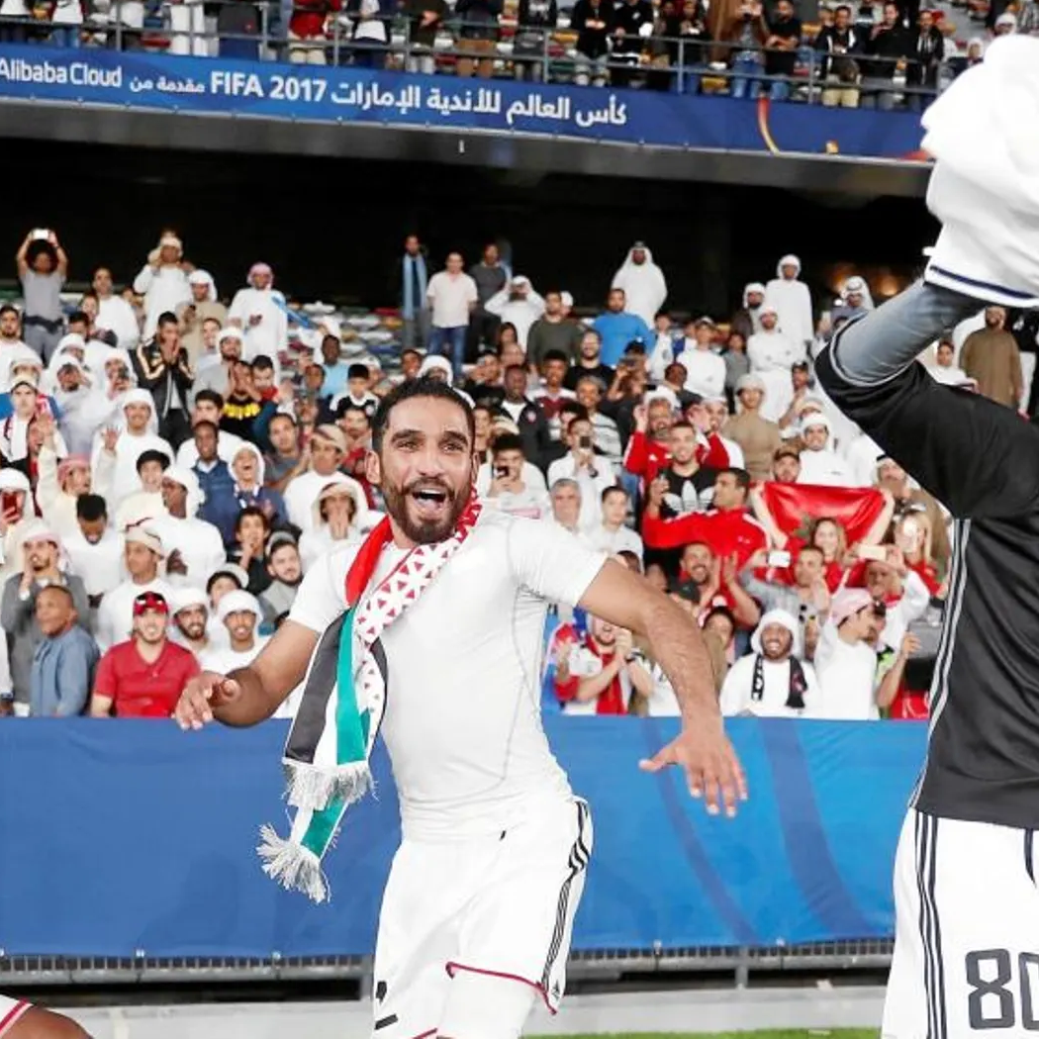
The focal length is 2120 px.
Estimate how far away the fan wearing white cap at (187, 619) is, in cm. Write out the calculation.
Opposite edges: (197, 589), (198, 658)
True span: about 36.5 cm
Apparent span = sqrt((198 - 197)^2 + (658 - 589)^2) = 69 px
Depth = focal length * true span / apparent span = 2120 * 36.5 / 69 = 1121.4 cm
